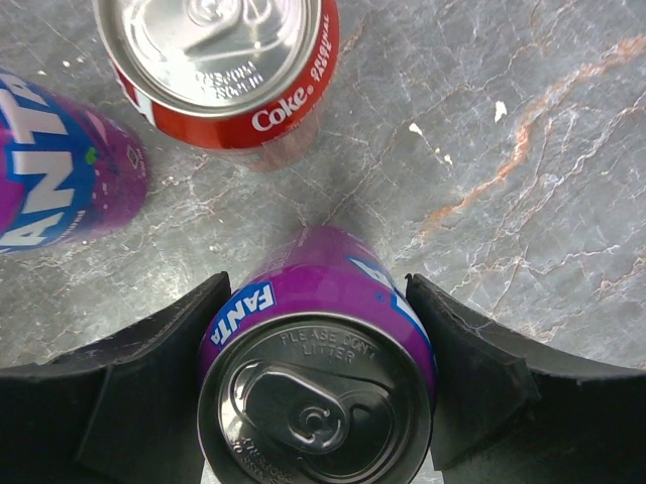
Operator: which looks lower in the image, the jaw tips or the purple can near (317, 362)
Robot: The purple can near (317, 362) is lower in the image.
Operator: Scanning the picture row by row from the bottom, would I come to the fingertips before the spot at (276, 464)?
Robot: No.
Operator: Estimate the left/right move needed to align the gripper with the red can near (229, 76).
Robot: Just about 2.1 cm to the left.
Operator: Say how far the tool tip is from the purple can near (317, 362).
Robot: Around 6.4 cm, I'd say.
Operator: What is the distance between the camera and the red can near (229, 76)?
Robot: Around 9.7 cm.
